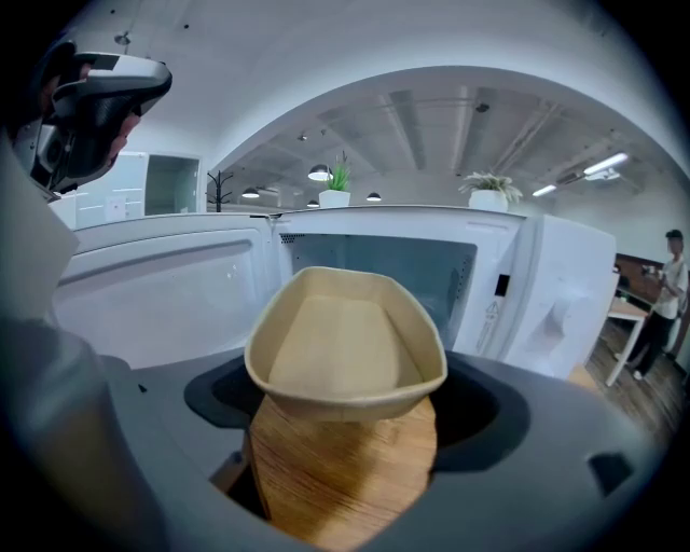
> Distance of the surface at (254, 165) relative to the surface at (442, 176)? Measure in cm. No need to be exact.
596
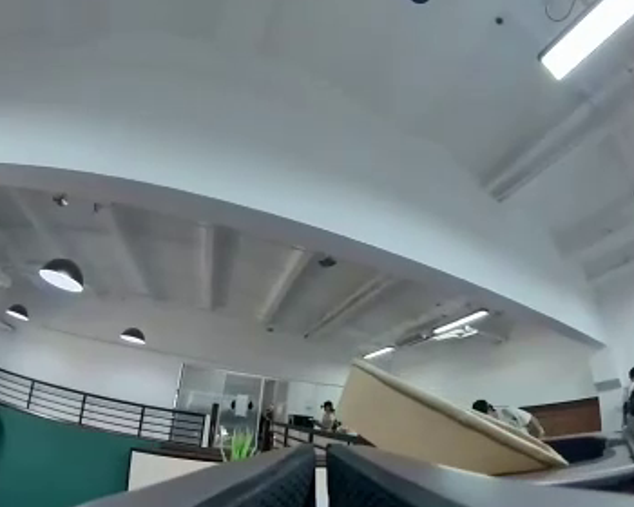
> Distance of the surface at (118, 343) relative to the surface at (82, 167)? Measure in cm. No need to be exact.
504
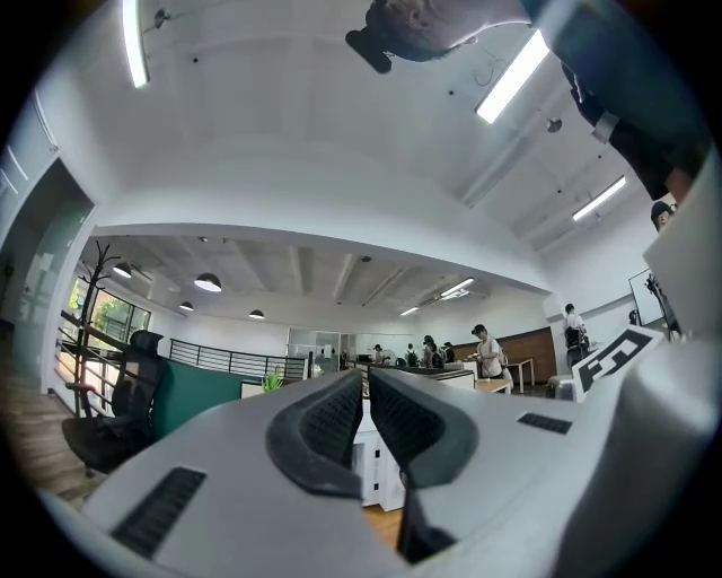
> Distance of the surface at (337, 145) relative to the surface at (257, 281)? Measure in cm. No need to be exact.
443
